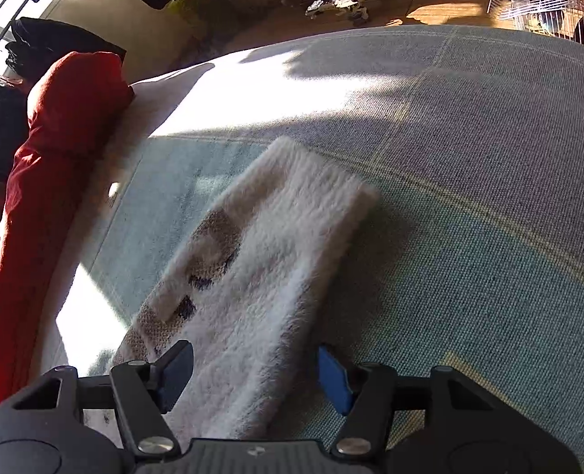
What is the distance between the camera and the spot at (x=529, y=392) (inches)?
Around 3.6 inches.
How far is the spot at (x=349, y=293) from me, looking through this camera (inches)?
Around 6.1 inches.
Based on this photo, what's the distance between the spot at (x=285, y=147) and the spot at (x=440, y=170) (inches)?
Around 4.2 inches.
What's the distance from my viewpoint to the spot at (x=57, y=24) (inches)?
Around 46.5 inches.
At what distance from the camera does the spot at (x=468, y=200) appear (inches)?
Around 5.4 inches.
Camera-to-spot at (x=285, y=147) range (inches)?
Around 8.6 inches.
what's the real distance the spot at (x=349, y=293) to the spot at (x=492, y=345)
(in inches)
Around 2.8 inches.
